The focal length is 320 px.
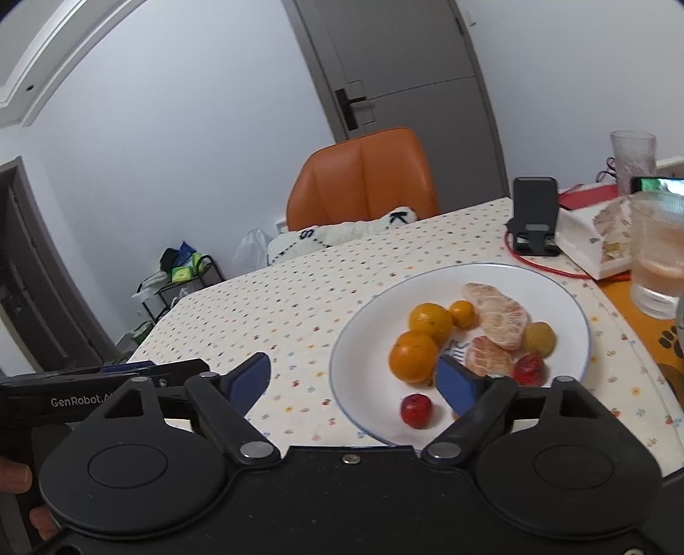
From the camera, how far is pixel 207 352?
16.00 inches

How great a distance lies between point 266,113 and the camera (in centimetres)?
153.4

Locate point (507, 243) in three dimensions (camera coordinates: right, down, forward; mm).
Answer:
(207, -51, 388)

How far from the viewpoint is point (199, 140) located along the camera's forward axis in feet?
5.237

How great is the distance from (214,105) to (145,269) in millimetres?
1293

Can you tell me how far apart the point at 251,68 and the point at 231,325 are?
1.595 metres

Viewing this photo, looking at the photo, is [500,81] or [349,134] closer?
[500,81]

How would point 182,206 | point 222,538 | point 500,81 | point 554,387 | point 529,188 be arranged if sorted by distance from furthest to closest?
point 182,206 > point 500,81 > point 529,188 > point 554,387 > point 222,538

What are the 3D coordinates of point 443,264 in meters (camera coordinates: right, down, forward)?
(0.120, -0.023, 0.404)

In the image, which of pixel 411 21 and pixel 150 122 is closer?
pixel 411 21

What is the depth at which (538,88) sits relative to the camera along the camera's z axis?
0.900 metres

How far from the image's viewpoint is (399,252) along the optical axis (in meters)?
0.474

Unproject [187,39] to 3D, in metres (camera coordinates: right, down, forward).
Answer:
(-0.965, -1.424, 1.275)

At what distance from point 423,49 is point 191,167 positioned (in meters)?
1.492

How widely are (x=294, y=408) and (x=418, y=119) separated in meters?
1.631

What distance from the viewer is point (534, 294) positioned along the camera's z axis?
0.817 feet

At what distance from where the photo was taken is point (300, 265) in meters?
0.560

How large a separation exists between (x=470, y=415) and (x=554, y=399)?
2.7 cm

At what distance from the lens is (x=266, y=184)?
1733mm

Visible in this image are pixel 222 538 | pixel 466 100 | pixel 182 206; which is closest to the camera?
pixel 222 538

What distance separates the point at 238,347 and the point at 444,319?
0.268 m

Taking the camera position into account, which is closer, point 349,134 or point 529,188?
point 529,188

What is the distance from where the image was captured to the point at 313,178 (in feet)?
2.974
